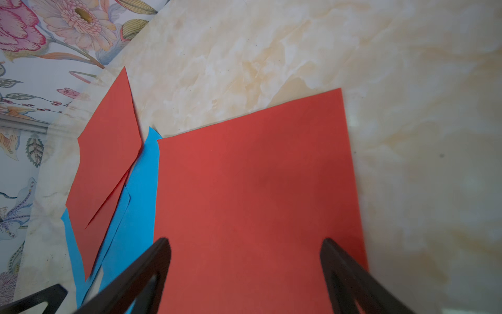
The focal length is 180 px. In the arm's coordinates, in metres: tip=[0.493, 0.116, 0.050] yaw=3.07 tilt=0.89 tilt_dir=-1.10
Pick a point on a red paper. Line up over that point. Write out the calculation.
Red paper: pixel (257, 193)
Going straight down, the gripper lands at: (270, 243)
Offset right in the image ≈ -0.010 m
Offset up in the image ≈ 0.031 m
Image right, in the arm's axes = (cos(yaw), sin(yaw)) = (cos(3.07), sin(3.07)) = (-0.997, 0.072)
Image up, in the arm's axes = (-sin(yaw), cos(yaw)) = (-0.072, -0.997)
Move = offset right · image right + offset up · image up = -0.010 · (-0.997, 0.072) + 0.031 · (-0.072, -0.997) = (0.008, -0.032) m
Goal = tip + move = (0.493, 0.116) + (0.008, -0.032) = (0.501, 0.084) m
Length of the move = √(0.008² + (-0.032)²) = 0.033 m
Lined up before moving (within 0.02 m)? 0.033 ≥ 0.02, so no
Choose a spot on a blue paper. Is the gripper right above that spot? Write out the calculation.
Blue paper: pixel (133, 239)
Going straight down, the gripper lands at: (270, 243)
Offset right in the image ≈ -0.178 m
Offset up in the image ≈ -0.015 m, after correcting for the viewing angle (in raw pixels, the point is above the landing spot)
Image right, in the arm's axes = (cos(yaw), sin(yaw)) = (cos(3.07), sin(3.07)) = (-0.997, 0.072)
Image up, in the arm's axes = (-sin(yaw), cos(yaw)) = (-0.072, -0.997)
Move = offset right · image right + offset up · image up = -0.178 · (-0.997, 0.072) + (-0.015) · (-0.072, -0.997) = (0.179, 0.002) m
Goal = tip + move = (0.493, 0.116) + (0.179, 0.002) = (0.672, 0.118) m
Length of the move = √(0.179² + 0.002²) = 0.179 m
Lined up (within 0.02 m)? 0.179 ≥ 0.02, so no
